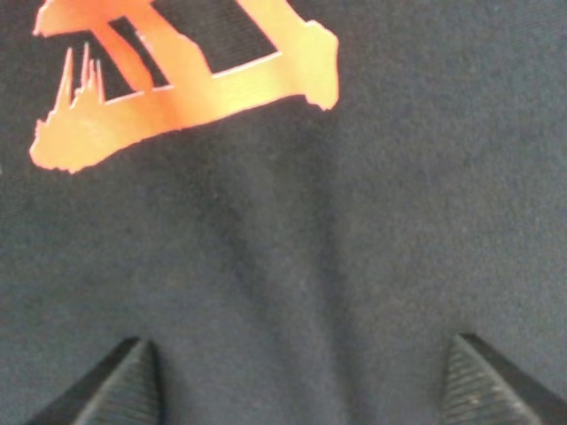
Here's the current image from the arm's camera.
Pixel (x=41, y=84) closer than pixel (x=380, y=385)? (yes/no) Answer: Yes.
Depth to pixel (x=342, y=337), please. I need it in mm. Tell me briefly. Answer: 119 millimeters from the camera.
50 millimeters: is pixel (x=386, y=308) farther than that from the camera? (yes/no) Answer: Yes.
